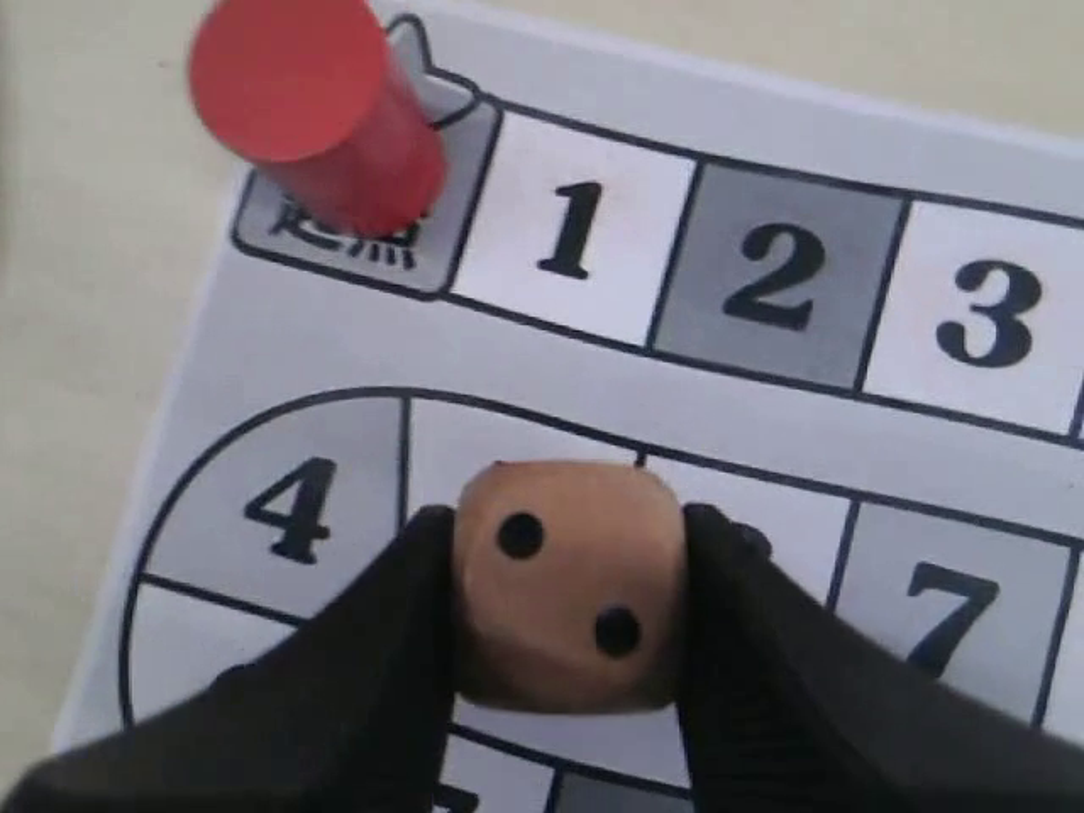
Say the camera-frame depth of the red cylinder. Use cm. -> 13.9 centimeters.
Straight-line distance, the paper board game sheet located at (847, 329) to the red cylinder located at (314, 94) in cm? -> 11.9 centimeters.
